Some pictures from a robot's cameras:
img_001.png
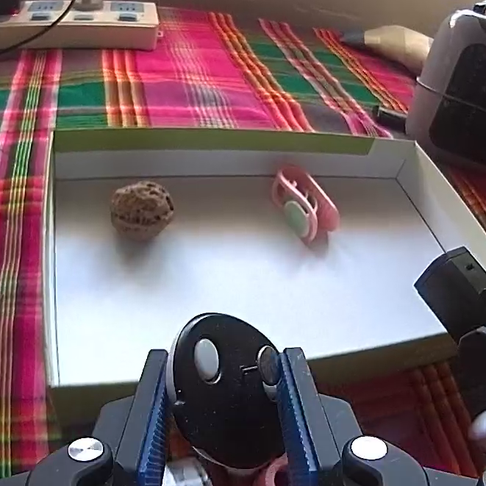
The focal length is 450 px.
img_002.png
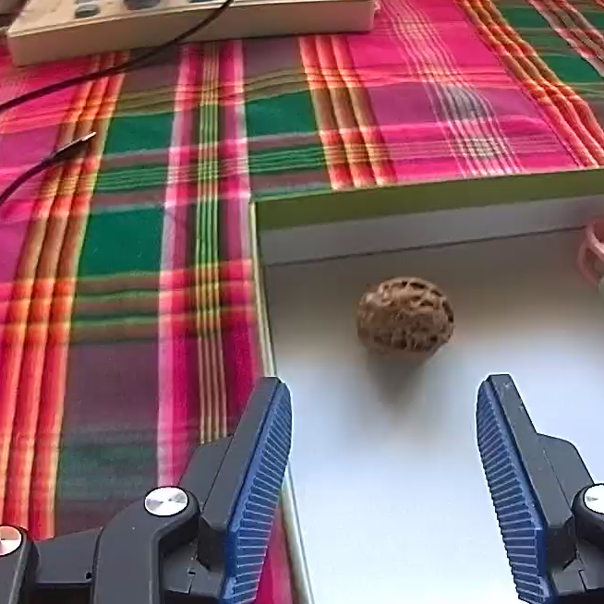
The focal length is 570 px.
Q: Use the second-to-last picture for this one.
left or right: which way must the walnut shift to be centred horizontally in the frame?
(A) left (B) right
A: (B)
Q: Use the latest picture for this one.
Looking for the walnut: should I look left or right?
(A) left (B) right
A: (B)
